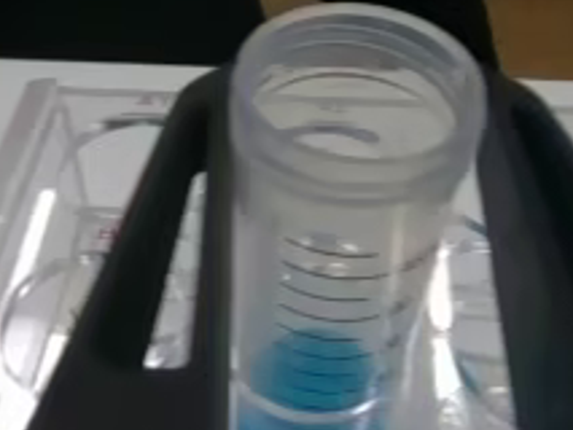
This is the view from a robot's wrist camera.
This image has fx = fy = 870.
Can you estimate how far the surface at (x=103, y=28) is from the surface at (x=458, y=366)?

roughly 465 mm

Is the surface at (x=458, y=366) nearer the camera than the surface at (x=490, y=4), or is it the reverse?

the surface at (x=458, y=366)

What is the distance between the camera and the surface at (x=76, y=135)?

roughly 175 mm

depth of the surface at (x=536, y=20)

roughly 1523 mm

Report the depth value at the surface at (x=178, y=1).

roughly 652 mm

